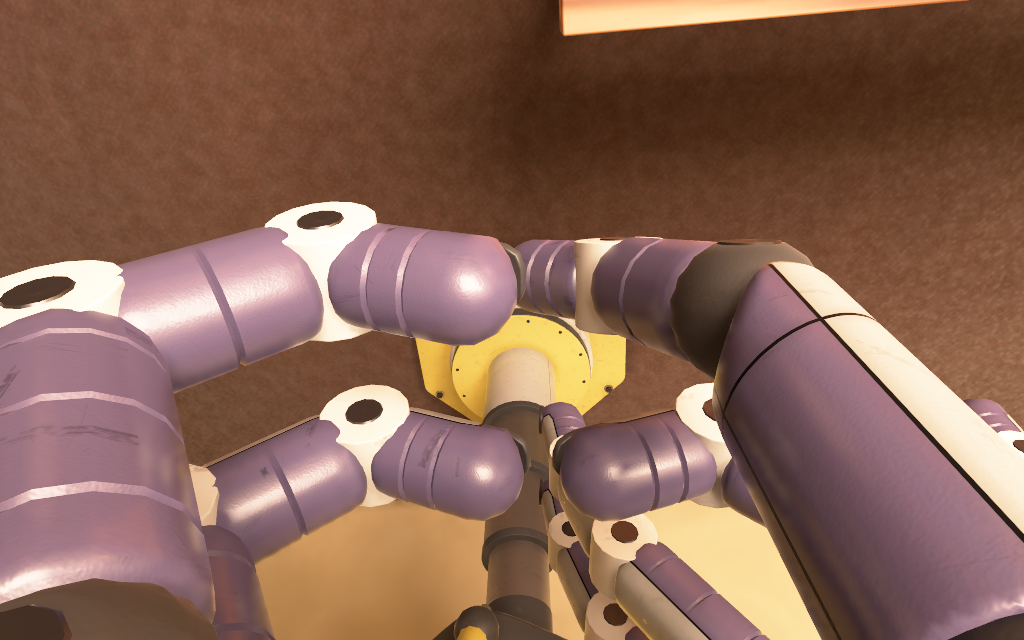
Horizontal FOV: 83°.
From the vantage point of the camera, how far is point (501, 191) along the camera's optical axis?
137.8 centimetres

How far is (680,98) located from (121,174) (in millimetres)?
1316

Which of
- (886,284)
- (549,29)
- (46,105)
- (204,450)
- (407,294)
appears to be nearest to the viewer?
(407,294)

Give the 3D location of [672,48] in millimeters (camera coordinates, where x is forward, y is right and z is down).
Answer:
(1213, 338, -572)

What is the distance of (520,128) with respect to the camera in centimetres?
130.2

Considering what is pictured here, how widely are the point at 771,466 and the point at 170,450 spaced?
0.085m

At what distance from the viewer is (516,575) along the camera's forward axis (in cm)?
90.9

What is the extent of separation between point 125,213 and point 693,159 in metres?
1.385

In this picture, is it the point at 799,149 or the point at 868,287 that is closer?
the point at 799,149

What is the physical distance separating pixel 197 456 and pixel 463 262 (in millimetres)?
2038

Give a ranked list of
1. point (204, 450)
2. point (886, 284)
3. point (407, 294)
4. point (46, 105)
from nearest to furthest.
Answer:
point (407, 294)
point (46, 105)
point (886, 284)
point (204, 450)

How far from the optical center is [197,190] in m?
1.392

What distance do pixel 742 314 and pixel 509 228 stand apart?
4.421 ft

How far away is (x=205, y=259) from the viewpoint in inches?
4.65

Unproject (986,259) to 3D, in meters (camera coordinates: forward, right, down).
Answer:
(1.441, 1.189, -0.152)

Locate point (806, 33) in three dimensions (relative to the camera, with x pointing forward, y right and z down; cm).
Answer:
(119.3, 61.1, -59.4)

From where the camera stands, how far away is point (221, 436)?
1794mm

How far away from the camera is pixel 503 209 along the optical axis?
140.0 centimetres

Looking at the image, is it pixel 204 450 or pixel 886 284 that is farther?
pixel 204 450

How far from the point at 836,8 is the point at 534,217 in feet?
3.163

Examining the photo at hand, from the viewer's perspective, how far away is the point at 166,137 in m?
1.329

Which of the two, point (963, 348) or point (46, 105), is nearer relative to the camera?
point (46, 105)

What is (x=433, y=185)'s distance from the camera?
1.374 m
